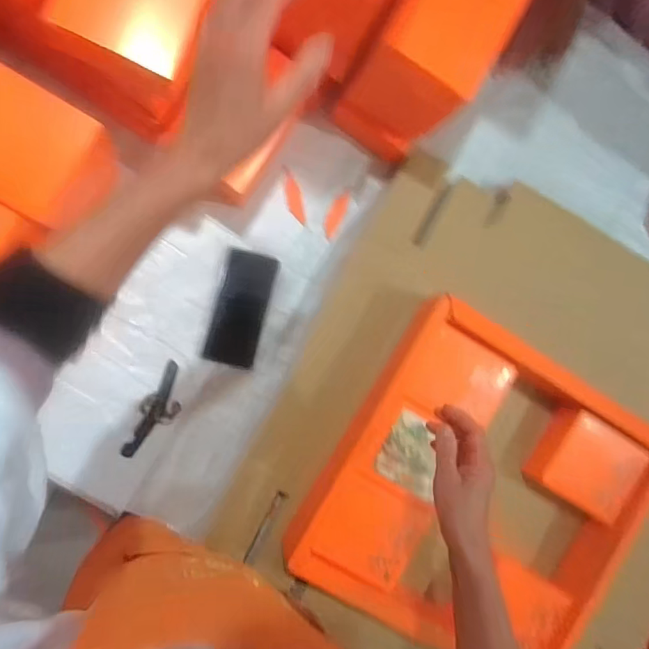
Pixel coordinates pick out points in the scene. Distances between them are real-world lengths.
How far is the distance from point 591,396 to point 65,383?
71.6cm

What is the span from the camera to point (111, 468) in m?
0.630

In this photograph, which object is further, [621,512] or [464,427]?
[621,512]

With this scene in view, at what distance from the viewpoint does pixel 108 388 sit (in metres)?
0.637

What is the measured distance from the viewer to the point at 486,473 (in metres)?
0.476

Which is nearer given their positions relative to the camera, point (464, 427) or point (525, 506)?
point (464, 427)

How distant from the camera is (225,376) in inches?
26.08

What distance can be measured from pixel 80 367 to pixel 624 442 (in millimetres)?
754

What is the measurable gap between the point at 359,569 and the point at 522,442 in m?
0.310

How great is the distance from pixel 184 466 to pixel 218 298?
0.808 feet

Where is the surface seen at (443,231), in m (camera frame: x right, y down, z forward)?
(0.163, -0.130, 0.681)

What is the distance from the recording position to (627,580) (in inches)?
38.36

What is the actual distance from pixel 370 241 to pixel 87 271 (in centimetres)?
46.4

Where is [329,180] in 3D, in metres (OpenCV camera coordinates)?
(0.004, -0.209, 0.690)

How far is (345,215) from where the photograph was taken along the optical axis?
2.283 ft

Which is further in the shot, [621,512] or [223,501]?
[621,512]

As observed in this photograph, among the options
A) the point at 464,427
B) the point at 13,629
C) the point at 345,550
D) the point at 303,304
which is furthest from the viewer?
the point at 303,304

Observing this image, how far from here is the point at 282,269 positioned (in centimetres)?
67.8

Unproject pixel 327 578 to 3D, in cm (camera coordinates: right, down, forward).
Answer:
(0.2, 31.8, 59.6)

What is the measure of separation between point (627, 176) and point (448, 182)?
0.354 metres

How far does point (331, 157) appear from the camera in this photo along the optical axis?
684mm

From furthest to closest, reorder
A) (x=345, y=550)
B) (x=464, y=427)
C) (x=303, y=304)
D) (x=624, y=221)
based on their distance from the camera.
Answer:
(x=624, y=221), (x=303, y=304), (x=345, y=550), (x=464, y=427)

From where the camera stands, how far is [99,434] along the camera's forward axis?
0.629m
